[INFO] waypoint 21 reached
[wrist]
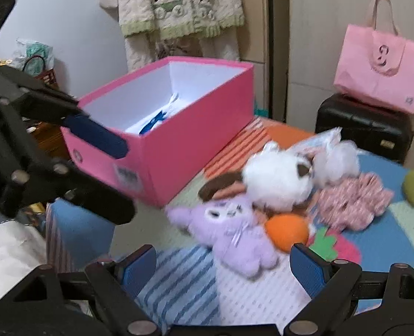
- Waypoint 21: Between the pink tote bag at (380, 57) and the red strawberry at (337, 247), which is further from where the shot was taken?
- The pink tote bag is the farther one.
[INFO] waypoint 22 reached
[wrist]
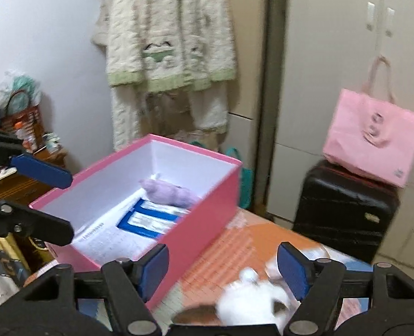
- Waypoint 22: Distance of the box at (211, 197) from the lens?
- Somewhere near 39.4 centimeters.
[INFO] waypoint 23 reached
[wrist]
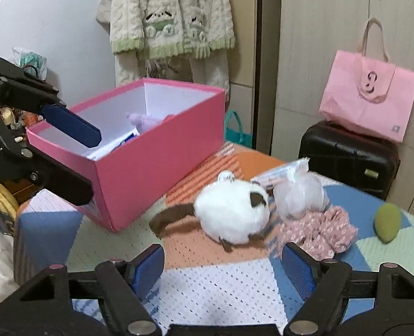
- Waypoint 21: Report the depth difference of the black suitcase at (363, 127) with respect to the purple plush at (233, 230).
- Depth difference is 54.5 centimeters.
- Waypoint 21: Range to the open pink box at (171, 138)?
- 32.7 centimeters.
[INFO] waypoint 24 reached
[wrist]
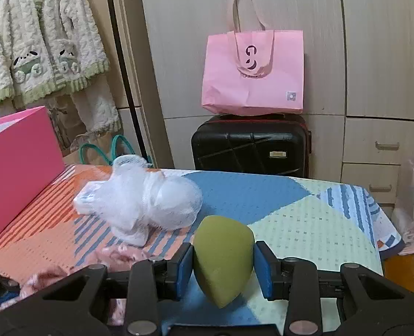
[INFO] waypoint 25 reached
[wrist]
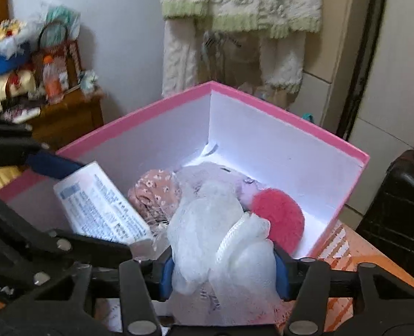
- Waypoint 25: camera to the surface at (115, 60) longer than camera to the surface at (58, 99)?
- Yes.
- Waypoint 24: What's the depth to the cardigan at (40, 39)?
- The camera is 82.8 centimeters from the cardigan at (40, 39).
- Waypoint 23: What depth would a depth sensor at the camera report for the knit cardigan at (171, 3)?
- I'd estimate 94.3 centimeters.
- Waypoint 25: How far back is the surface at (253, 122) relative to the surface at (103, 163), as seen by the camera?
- That's about 5.3 centimeters.
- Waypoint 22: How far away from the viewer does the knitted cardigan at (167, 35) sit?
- Roughly 93.6 centimeters.
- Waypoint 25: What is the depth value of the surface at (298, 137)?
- Somewhere near 27.6 centimeters.
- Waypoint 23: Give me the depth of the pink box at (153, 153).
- Maybe 35.4 centimeters.
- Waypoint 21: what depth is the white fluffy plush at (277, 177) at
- 29.8 centimeters from the camera.
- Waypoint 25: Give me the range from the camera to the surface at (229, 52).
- That's 126.7 centimeters.
